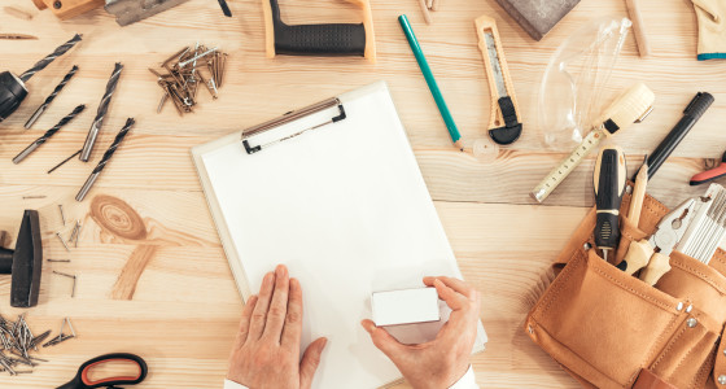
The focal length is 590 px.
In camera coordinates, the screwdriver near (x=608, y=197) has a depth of 63 cm.
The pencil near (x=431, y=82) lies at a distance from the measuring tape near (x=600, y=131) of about 20 cm.
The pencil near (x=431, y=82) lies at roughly 67 cm from the camera.
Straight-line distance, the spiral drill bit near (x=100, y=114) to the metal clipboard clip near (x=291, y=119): 21 cm.
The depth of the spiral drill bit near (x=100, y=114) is 65 cm.
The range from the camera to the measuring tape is 67 cm.
